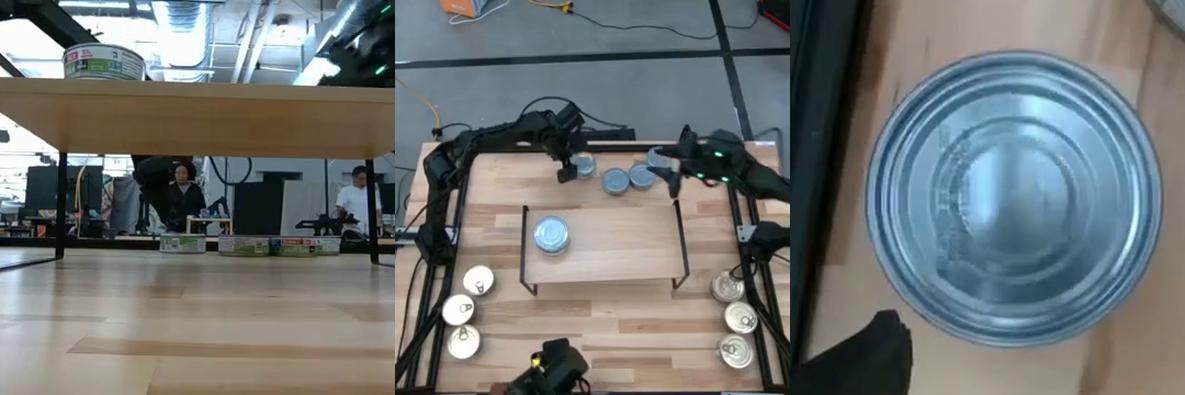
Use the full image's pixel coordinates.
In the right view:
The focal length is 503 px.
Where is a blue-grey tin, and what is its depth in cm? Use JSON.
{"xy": [1013, 197], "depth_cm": 14.2}
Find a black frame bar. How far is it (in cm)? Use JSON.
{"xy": [812, 169], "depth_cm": 16.4}
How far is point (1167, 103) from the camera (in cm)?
17.1
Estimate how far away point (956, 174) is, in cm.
14.2
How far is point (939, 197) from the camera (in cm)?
14.2
